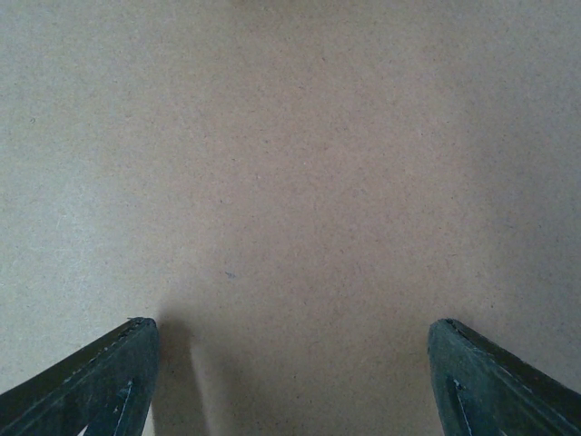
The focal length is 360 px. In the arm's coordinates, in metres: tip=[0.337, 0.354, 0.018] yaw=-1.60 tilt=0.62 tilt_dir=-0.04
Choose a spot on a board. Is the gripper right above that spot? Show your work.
Board: at (290, 164)
Spot straight below the gripper: (293, 336)
Gap right in the image ≈ -0.001 m
Gap up in the image ≈ 0.050 m
Image right, in the arm's axes = (cos(yaw), sin(yaw)) = (cos(-1.60), sin(-1.60)) = (-0.029, -1.000)
Image up, in the arm's axes = (-sin(yaw), cos(yaw)) = (1.000, -0.029)
Move = gap right · image right + gap up · image up = -0.001 · (-0.029, -1.000) + 0.050 · (1.000, -0.029) = (0.050, 0.000) m
Goal = tip + move = (0.337, 0.354) + (0.050, 0.000) = (0.387, 0.354) m
Length of the move = √(0.050² + 0.000²) = 0.050 m
Lined up (within 0.02 m)? 0.050 ≥ 0.02, so no
